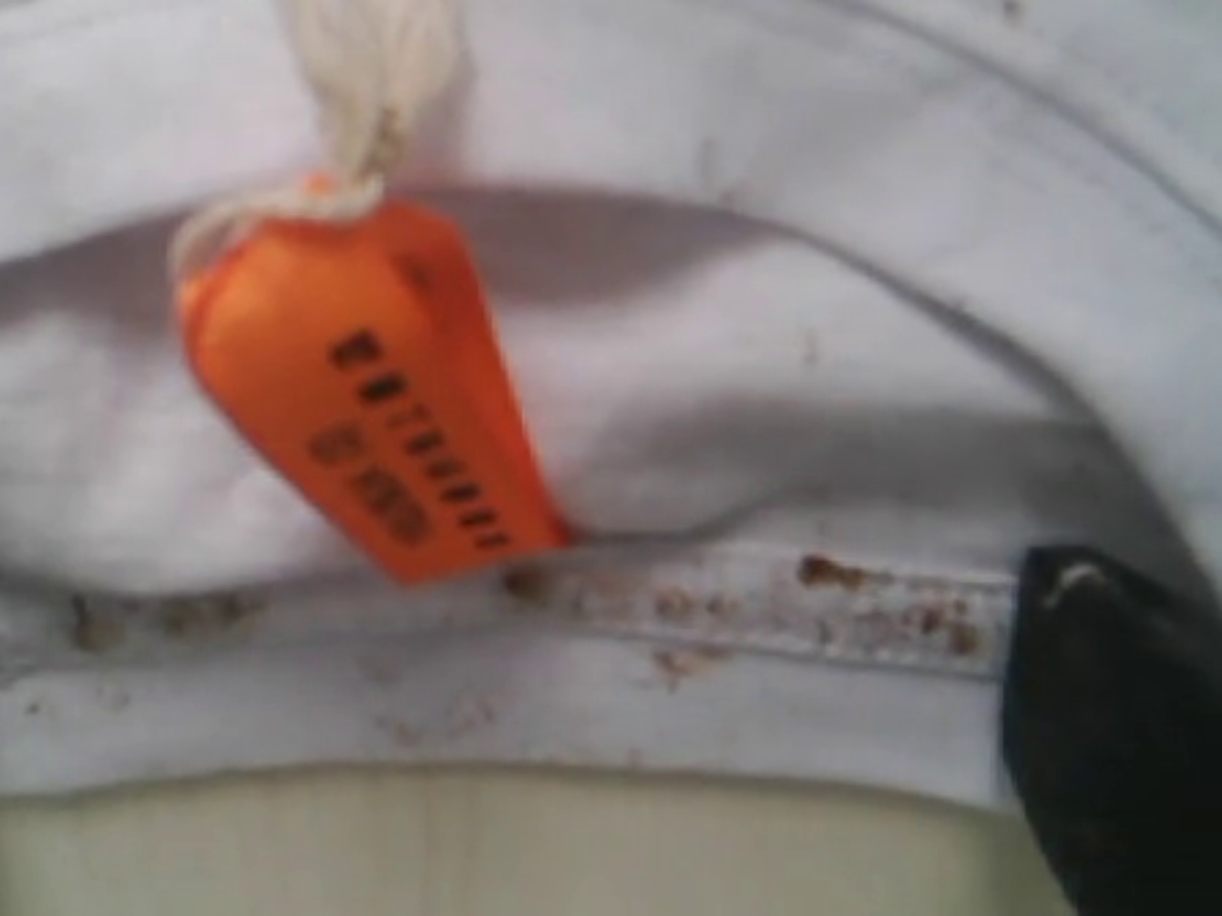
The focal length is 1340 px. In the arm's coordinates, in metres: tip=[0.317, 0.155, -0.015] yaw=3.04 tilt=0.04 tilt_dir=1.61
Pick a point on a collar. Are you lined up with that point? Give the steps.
Collar: at (507, 665)
Spot straight below the gripper: (491, 626)
Error right in the picture ≈ 0.002 m
Error up in the picture ≈ -0.006 m
Picture right, in the arm's axes = (cos(yaw), sin(yaw)) = (cos(3.04), sin(3.04)) = (-0.995, 0.101)
Picture up, in the arm's axes = (-sin(yaw), cos(yaw)) = (-0.101, -0.995)
Move = error right × picture right + error up × picture up = 0.002 × (-0.995, 0.101) + (-0.006) × (-0.101, -0.995) = (-0.001, 0.006) m
New position = tip + move = (0.317, 0.155) + (-0.001, 0.006) = (0.316, 0.161) m
Length of the move = √((-0.001)² + 0.006²) = 0.006 m
Lined up (within 0.02 m)? 0.006 < 0.02, so yes
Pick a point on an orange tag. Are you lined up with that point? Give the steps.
Orange tag: at (356, 378)
Spot straight below the gripper: (491, 626)
Error right in the picture ≈ -0.010 m
Error up in the picture ≈ 0.034 m
Picture right, in the arm's axes = (cos(yaw), sin(yaw)) = (cos(3.04), sin(3.04)) = (-0.995, 0.101)
Picture up, in the arm's axes = (-sin(yaw), cos(yaw)) = (-0.101, -0.995)
Move = error right × picture right + error up × picture up = -0.010 × (-0.995, 0.101) + 0.034 × (-0.101, -0.995) = (0.007, -0.035) m
New position = tip + move = (0.317, 0.155) + (0.007, -0.035) = (0.324, 0.120) m
Length of the move = √(0.007² + (-0.035)²) = 0.036 m
Lined up (within 0.02 m)? 0.036 ≥ 0.02, so no
